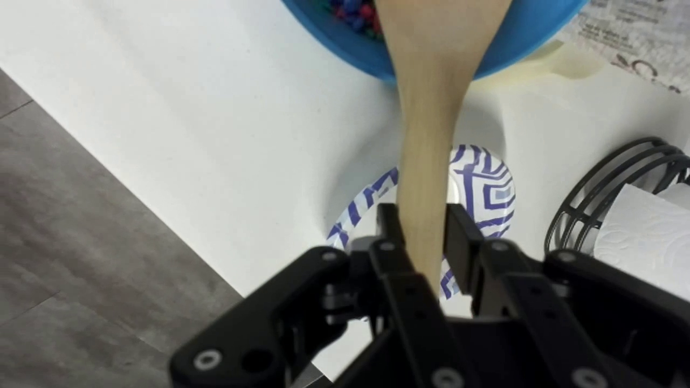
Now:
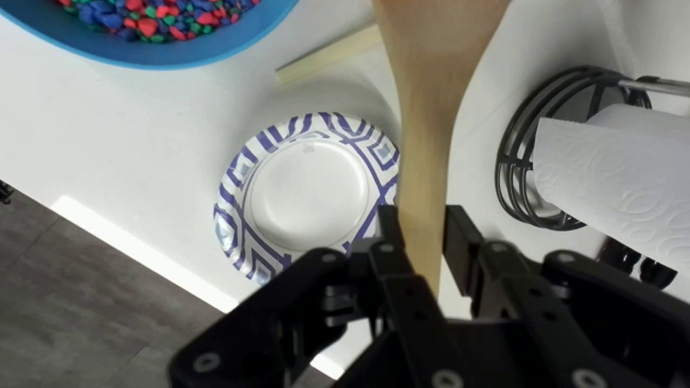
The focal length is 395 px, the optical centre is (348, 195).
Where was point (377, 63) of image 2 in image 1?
[513, 99]
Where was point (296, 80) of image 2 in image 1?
hidden
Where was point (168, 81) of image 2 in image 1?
[322, 71]
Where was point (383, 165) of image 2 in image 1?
[490, 204]
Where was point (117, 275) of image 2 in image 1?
[34, 217]
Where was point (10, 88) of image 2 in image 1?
[140, 36]
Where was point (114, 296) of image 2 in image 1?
[24, 240]
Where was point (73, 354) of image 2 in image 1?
out of view
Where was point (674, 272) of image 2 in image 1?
hidden
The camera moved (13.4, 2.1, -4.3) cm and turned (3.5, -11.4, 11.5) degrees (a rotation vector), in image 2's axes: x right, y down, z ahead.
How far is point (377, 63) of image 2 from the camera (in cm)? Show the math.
In image 1: (513, 99)
Lens distortion: small
With the camera's turn undone = (513, 99) rotated by (-3.5, 11.4, -11.5) degrees = (587, 74)
Parallax in x = 587 - 377 = 210 px
Pixels from centre = 587 - 348 = 239 px
Depth = (focal length × move right - pixels from centre × move ahead) / parallax = (395 × 13.4 - 239 × (-4.3)) / 210 = (5293 - (-1027.7)) / 210 = 6320.7 / 210 = 30.1 cm
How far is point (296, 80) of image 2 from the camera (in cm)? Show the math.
In image 1: hidden, so can't triangulate
Depth ≈ 28.6 cm
